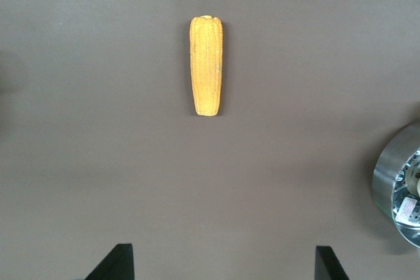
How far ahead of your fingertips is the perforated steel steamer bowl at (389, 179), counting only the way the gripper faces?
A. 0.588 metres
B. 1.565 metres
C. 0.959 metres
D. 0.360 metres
D. 0.360 metres
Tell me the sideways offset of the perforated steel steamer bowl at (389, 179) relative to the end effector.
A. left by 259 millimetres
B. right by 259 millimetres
B. right by 259 millimetres
